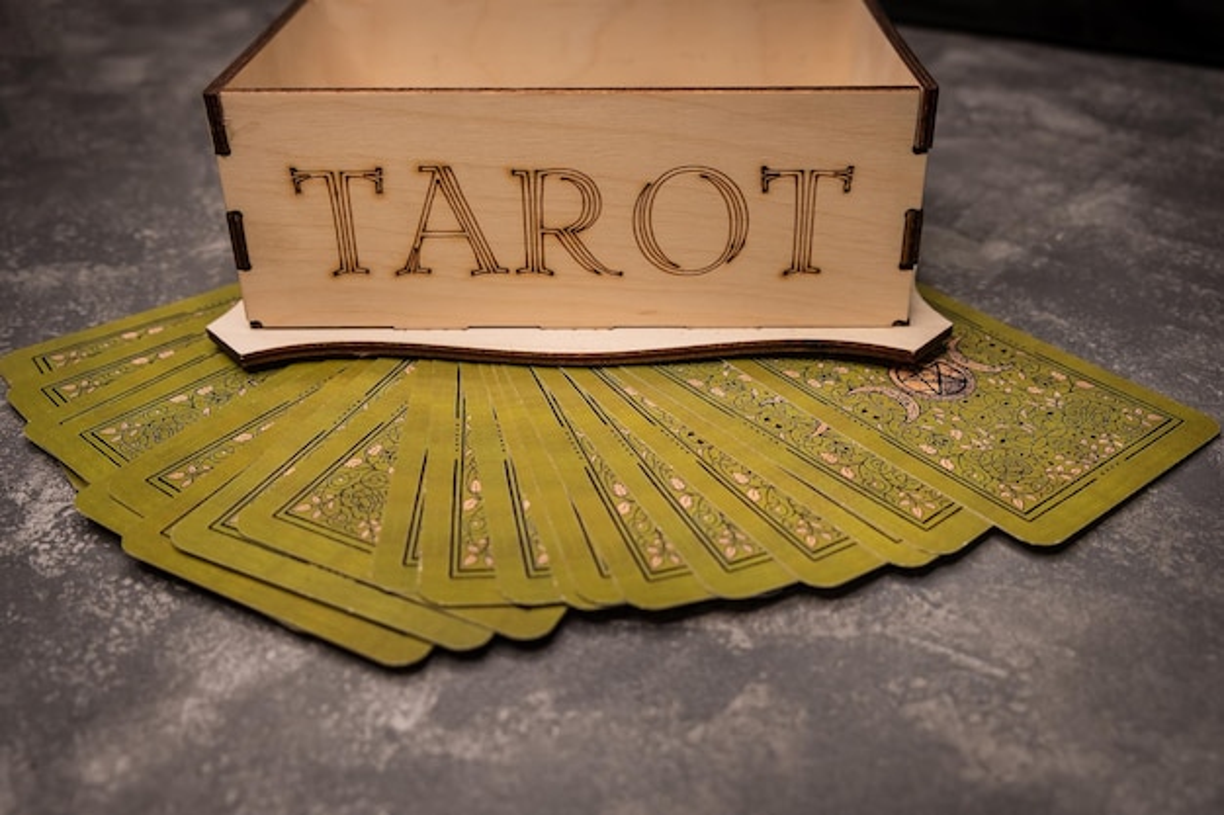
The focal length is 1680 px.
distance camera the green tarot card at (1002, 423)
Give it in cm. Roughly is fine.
Its depth is about 42 cm.

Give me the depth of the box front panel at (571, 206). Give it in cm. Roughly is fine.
That's 43 cm.

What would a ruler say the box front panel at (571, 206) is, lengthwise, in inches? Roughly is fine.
Approximately 7 in.

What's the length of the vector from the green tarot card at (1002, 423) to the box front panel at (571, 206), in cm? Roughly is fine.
My estimate is 12 cm.

